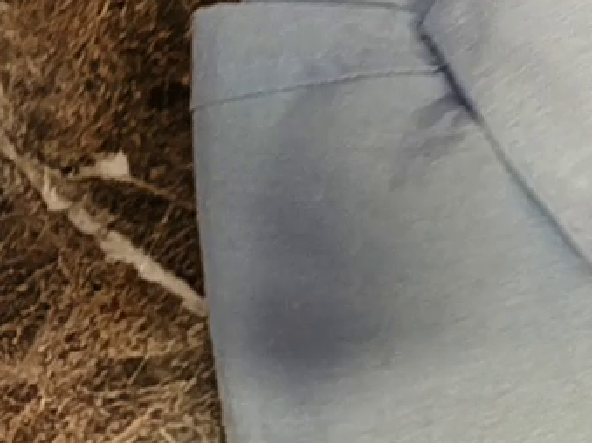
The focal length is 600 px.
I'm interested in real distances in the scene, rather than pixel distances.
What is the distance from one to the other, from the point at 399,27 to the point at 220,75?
0.041m

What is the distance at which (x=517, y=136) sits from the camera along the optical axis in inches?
4.93

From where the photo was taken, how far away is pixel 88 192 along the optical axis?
13.6cm

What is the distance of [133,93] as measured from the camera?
0.446 feet

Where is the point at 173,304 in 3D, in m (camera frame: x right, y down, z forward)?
(-0.030, 0.020, 0.144)

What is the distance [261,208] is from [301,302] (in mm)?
21

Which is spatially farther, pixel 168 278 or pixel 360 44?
pixel 168 278

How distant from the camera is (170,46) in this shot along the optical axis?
0.448 ft

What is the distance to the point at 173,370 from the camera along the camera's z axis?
0.477 ft

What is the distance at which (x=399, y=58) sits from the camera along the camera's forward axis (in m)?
0.122

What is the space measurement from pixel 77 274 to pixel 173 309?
0.025 metres

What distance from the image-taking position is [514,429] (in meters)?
0.136

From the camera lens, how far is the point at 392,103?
0.121 m

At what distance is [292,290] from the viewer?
12.1 cm

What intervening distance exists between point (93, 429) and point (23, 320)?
1.29 inches

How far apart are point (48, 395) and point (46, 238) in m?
0.039

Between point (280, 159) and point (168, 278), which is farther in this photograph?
point (168, 278)

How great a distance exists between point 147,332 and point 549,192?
0.332 feet

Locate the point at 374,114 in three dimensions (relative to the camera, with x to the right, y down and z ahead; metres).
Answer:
(0.016, -0.022, 0.120)

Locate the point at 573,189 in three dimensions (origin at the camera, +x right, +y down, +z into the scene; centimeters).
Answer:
(6.5, -0.7, 13.0)
